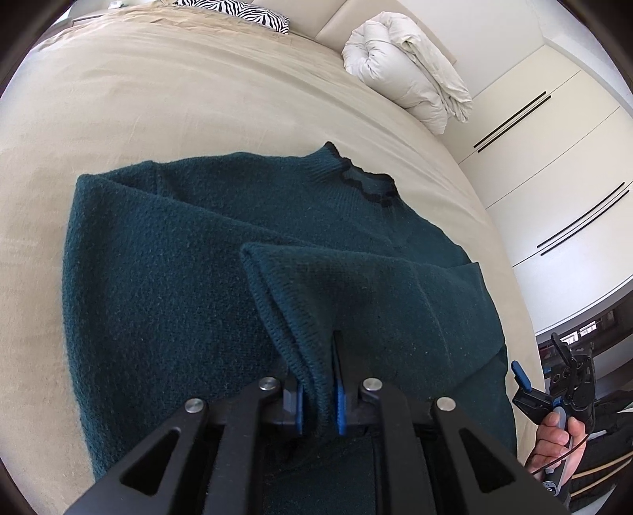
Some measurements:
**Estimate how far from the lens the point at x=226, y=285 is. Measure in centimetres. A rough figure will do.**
~11 cm

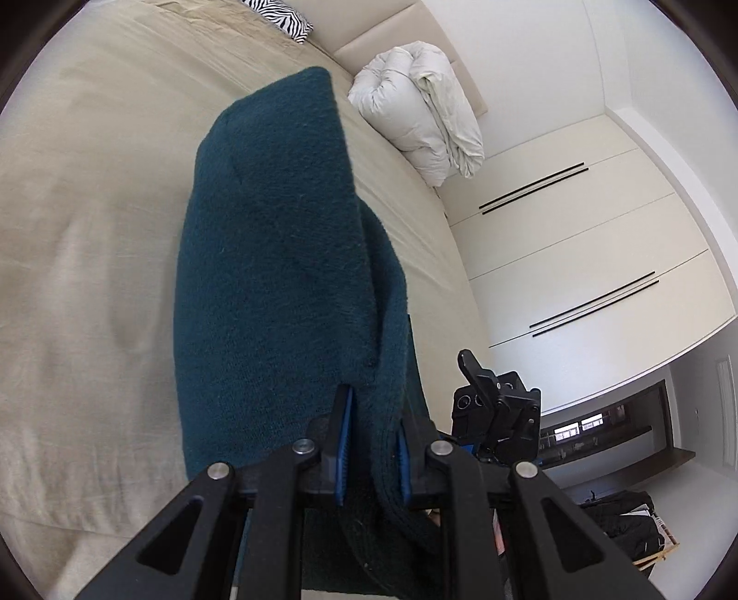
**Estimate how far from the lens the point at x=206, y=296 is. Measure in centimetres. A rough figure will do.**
~13 cm

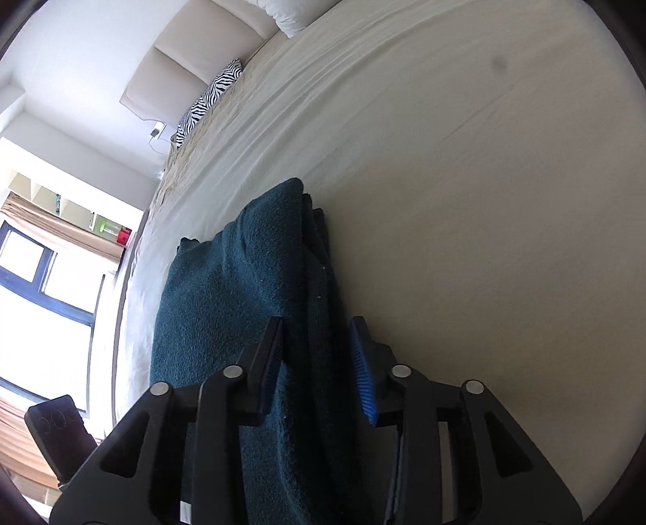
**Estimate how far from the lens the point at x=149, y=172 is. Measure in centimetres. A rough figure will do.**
~189 cm

